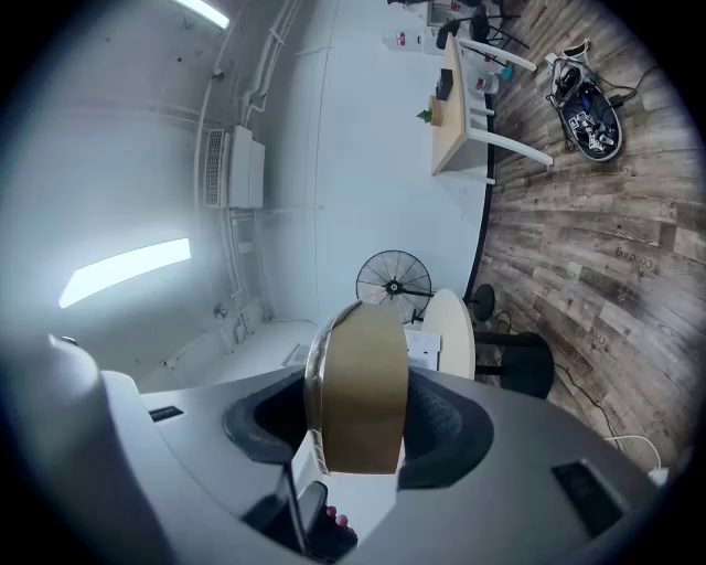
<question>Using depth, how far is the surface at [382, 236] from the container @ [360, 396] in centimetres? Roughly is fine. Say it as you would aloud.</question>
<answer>two hundred five centimetres</answer>
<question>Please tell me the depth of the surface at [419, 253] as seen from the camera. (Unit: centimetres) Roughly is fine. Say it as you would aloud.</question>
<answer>one hundred ninety-six centimetres</answer>
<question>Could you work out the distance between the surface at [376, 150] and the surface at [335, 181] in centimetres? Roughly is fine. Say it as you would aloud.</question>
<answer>sixty-one centimetres</answer>
